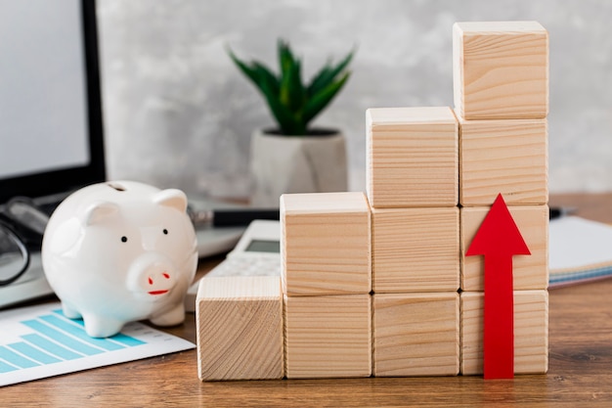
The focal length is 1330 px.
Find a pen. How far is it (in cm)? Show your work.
Pixel: (231, 216)
Endpoints: (191, 218), (279, 213)
Apparent size = √((279 - 191)² + (218 - 213)²) = 88 px
Physical size ≈ 7.1 cm
Distance from the camera = focal length × physical size / apparent size = 1330 × 7.1 / 88 = 107.3 cm
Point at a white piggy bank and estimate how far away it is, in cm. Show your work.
Pixel: (120, 255)
Endpoints: (44, 269), (195, 242)
Apparent size = √((195 - 44)² + (269 - 242)²) = 153 px
Physical size ≈ 9.5 cm
Distance from the camera = focal length × physical size / apparent size = 1330 × 9.5 / 153 = 82.6 cm
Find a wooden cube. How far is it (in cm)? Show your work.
Pixel: (240, 328)
Endpoints: (240, 276), (240, 379)
Apparent size = 379 - 276 = 103 px
Physical size ≈ 6.0 cm
Distance from the camera = focal length × physical size / apparent size = 1330 × 6.0 / 103 = 77.5 cm
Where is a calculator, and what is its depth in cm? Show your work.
Pixel: (247, 256)
Endpoints: (185, 303), (280, 232)
Apparent size = √((280 - 185)² + (303 - 232)²) = 119 px
Physical size ≈ 8.6 cm
Distance from the camera = focal length × physical size / apparent size = 1330 × 8.6 / 119 = 96.1 cm
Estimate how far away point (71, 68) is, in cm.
114.8
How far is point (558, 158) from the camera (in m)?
1.275
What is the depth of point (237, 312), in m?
0.779
